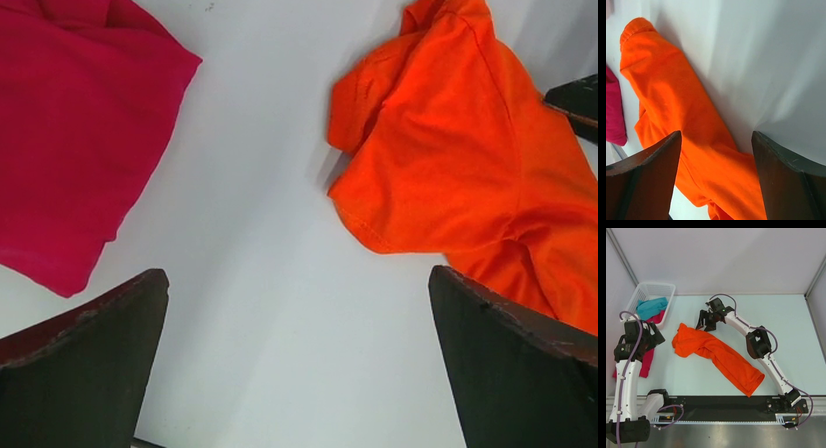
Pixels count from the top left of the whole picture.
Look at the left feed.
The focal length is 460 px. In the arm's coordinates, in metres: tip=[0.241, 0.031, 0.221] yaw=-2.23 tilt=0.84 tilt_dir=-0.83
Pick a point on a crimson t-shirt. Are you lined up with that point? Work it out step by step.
Crimson t-shirt: pixel (30, 112)
Spot straight below the gripper: (247, 229)
Offset right in the image ≈ -0.139 m
Offset up in the image ≈ 0.080 m
Image right, in the arm's axes = (cos(yaw), sin(yaw)) = (cos(-2.23), sin(-2.23)) = (-0.612, -0.790)
Image up, in the arm's axes = (-sin(yaw), cos(yaw)) = (0.790, -0.612)
Move = offset right * image right + offset up * image up = -0.139 * (-0.612, -0.790) + 0.080 * (0.790, -0.612) = (0.148, 0.061) m
Target = tip + move = (0.241, 0.031) + (0.148, 0.061) = (0.389, 0.092) m
Distance to move = sqrt(0.148^2 + 0.061^2) = 0.160 m
Lined up (within 0.02 m)? 0.160 >= 0.02, so no
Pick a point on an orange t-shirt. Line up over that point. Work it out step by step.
Orange t-shirt: pixel (474, 173)
Spot straight below the gripper: (247, 229)
Offset right in the image ≈ 0.175 m
Offset up in the image ≈ 0.044 m
Image right, in the arm's axes = (cos(yaw), sin(yaw)) = (cos(-2.23), sin(-2.23)) = (-0.612, -0.790)
Image up, in the arm's axes = (-sin(yaw), cos(yaw)) = (0.790, -0.612)
Move = offset right * image right + offset up * image up = 0.175 * (-0.612, -0.790) + 0.044 * (0.790, -0.612) = (-0.072, -0.165) m
Target = tip + move = (0.241, 0.031) + (-0.072, -0.165) = (0.169, -0.134) m
Distance to move = sqrt((-0.072)^2 + (-0.165)^2) = 0.180 m
Already lined up (within 0.02 m)? 0.180 >= 0.02, so no
